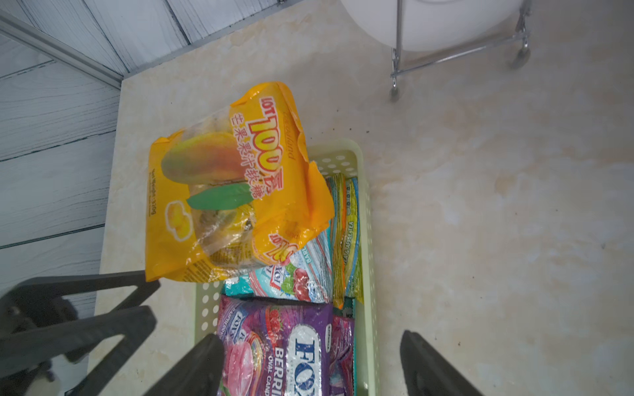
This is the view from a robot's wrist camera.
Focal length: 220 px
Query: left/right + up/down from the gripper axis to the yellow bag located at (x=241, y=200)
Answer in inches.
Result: left 2.1, up 0.8
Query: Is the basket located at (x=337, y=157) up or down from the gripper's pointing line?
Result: up
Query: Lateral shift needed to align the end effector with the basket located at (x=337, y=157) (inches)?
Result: right 0.9
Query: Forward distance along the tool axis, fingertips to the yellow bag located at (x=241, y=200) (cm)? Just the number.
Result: 8.7
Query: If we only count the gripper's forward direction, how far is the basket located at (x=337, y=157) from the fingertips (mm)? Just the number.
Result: 155
